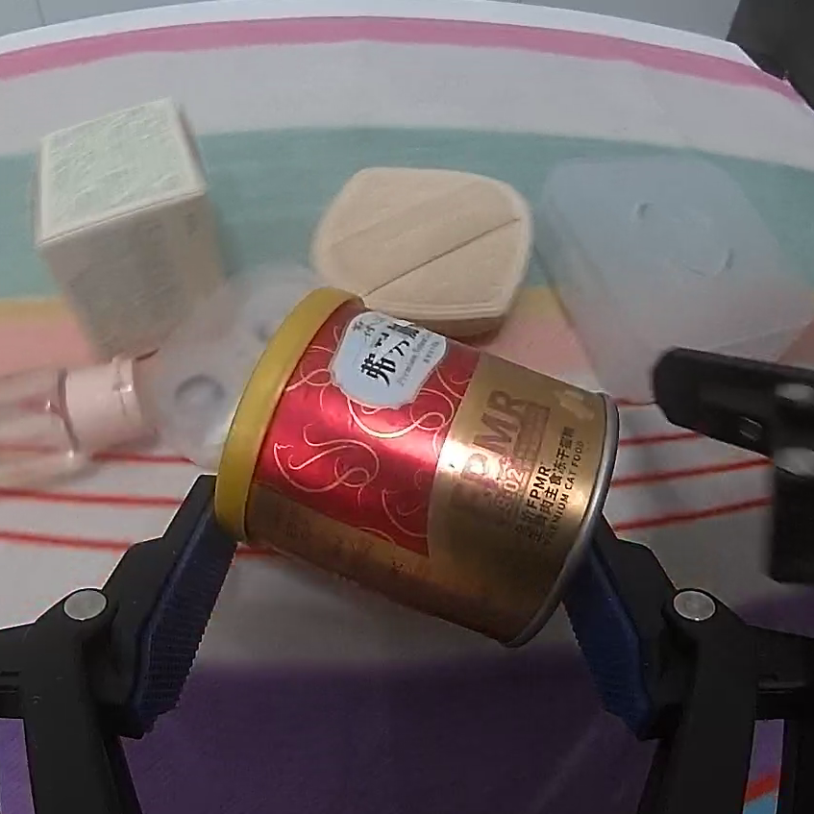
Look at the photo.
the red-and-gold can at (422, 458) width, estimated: 2.4 inches
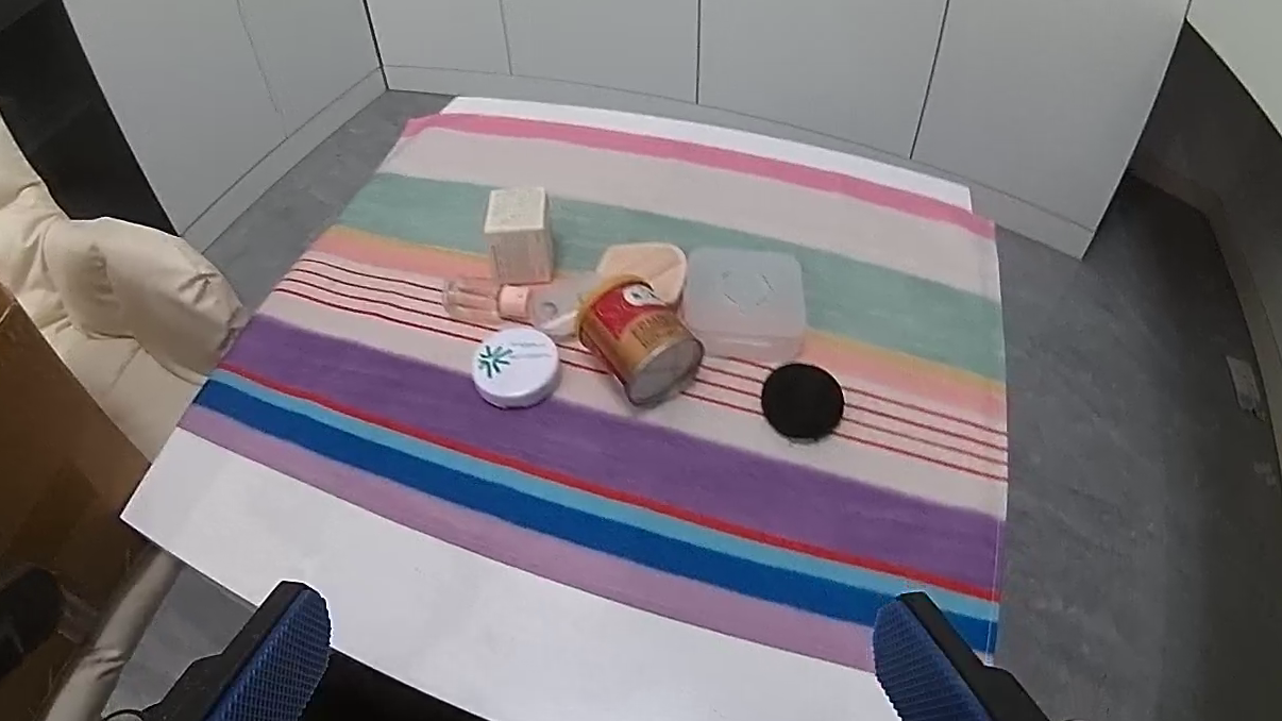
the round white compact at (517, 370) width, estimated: 2.2 inches
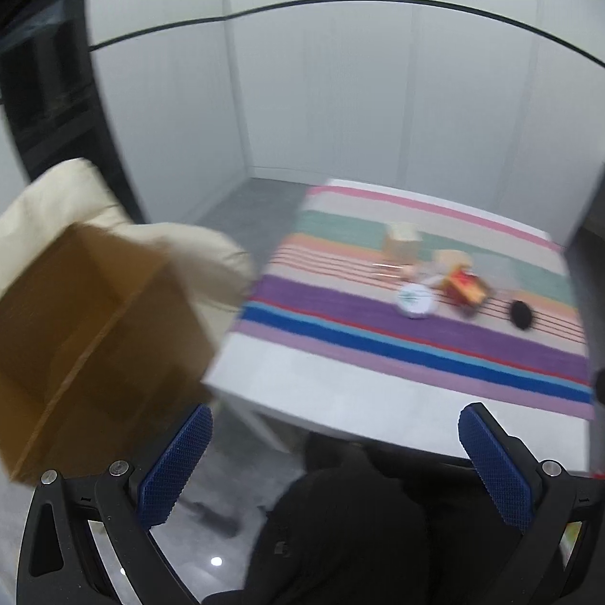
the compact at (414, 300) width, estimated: 2.4 inches
